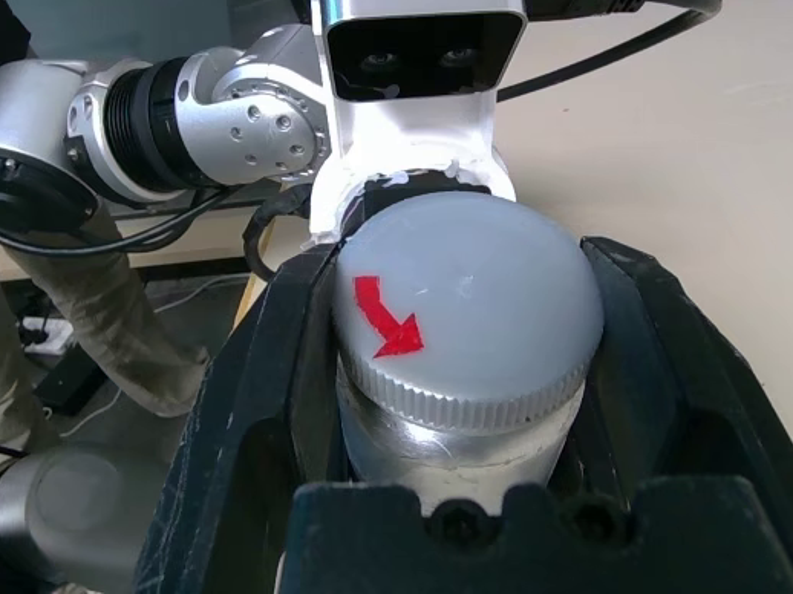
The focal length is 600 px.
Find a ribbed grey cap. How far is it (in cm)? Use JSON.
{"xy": [475, 271], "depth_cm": 11.1}
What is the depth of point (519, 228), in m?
0.12
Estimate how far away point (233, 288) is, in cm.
130.3
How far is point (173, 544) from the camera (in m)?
0.06
